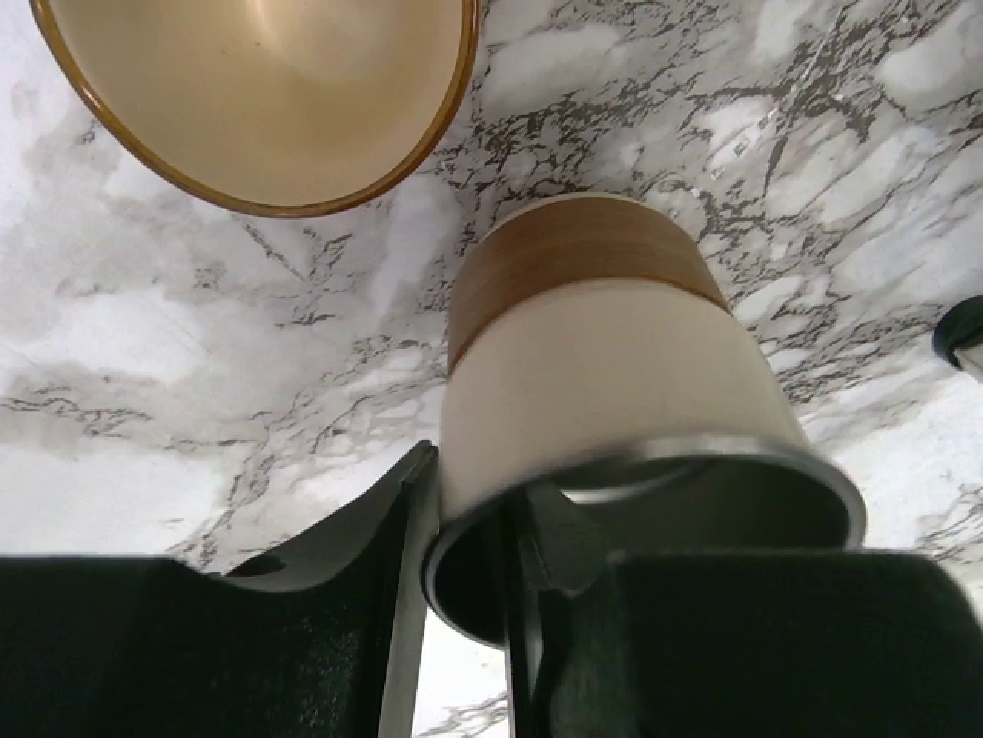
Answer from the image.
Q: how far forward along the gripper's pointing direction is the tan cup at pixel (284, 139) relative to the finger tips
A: 0.012 m
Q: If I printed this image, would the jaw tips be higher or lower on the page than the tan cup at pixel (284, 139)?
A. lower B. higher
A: A
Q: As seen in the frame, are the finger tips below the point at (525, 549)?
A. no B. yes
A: A
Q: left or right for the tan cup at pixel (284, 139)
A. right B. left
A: B
